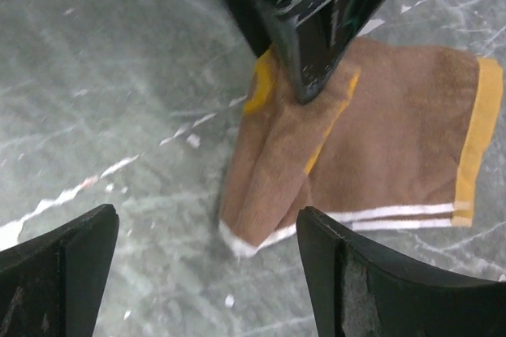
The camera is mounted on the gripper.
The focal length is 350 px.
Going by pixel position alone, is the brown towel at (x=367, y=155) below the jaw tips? No
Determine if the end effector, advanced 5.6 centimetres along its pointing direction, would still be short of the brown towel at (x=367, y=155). Yes
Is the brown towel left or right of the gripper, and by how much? Right 11.1 centimetres
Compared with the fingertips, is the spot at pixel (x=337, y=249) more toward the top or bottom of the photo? Bottom
